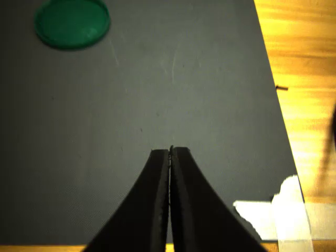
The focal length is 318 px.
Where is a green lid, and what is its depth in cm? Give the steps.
Pixel: (72, 23)
Edge pixels: (34, 25), (109, 25)
Size in the image = 109 - 34 = 75 px
Actual size: about 6.8 cm
Distance = focal length * actual size / size in the image = 318 * 6.8 / 75 = 28.8 cm
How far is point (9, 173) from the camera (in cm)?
24.2
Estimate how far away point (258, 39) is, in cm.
32.0
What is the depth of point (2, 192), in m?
0.236
